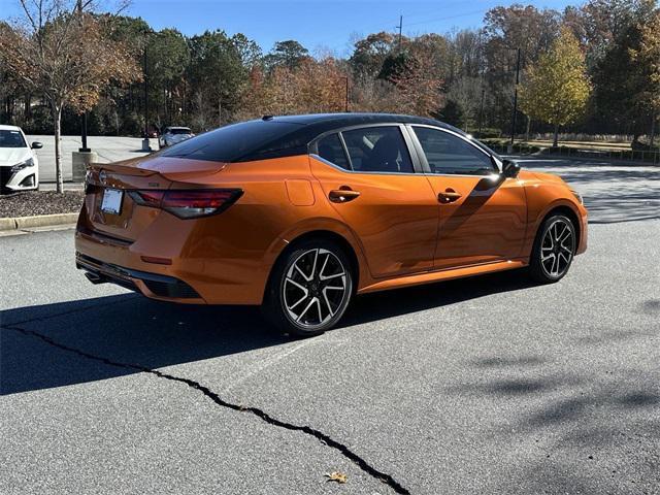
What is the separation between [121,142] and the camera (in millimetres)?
48438

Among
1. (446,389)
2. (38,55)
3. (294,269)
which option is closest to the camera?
(446,389)

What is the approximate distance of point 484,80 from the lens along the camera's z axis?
77938 millimetres

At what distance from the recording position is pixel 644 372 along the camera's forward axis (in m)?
4.08

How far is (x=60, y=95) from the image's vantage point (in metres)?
11.6

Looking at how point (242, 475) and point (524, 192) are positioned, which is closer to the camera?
point (242, 475)

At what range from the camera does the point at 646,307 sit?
5.55 metres

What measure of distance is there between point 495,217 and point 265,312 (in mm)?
2332

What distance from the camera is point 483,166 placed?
568 centimetres

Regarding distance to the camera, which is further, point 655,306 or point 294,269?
point 655,306

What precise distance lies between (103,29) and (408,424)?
40.2ft

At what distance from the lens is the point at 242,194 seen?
4156 millimetres

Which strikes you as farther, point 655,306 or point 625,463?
point 655,306

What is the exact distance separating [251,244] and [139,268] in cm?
74

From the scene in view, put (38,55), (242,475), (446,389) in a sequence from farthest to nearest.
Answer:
1. (38,55)
2. (446,389)
3. (242,475)

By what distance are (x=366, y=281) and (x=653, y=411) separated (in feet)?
7.00

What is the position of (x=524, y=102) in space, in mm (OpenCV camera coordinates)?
(13618, -10150, 44156)

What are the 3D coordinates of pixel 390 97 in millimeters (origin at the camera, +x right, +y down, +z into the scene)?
(4489, -11166, 46906)

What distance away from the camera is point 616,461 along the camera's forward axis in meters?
2.98

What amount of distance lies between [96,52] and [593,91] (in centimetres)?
4318

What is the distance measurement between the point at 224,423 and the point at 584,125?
66.8 metres

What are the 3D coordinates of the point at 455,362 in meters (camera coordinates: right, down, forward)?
(0.84, 0.77, 4.21)

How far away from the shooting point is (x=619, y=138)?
207ft
